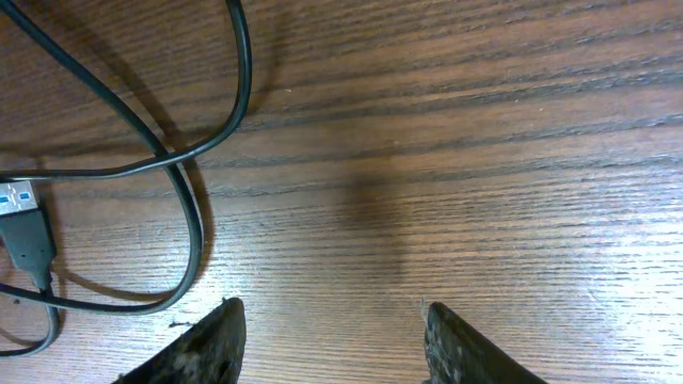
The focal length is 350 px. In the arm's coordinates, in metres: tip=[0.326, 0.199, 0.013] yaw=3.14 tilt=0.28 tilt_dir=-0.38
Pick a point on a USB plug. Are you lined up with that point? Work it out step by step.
USB plug: pixel (25, 224)
Spot straight below the gripper: (355, 274)
Error right in the picture ≈ -0.141 m
Error up in the picture ≈ 0.004 m
Picture right, in the arm's axes = (cos(yaw), sin(yaw)) = (cos(3.14), sin(3.14)) = (-1.000, 0.002)
Picture up, in the arm's axes = (-sin(yaw), cos(yaw)) = (-0.002, -1.000)
Move = error right · picture right + error up · picture up = -0.141 · (-1.000, 0.002) + 0.004 · (-0.002, -1.000) = (0.141, -0.004) m
New position = tip + move = (0.326, 0.199) + (0.141, -0.004) = (0.467, 0.195) m
Distance to move = √(0.141² + (-0.004)²) = 0.141 m
Lined up (within 0.02 m)? 0.141 ≥ 0.02, so no
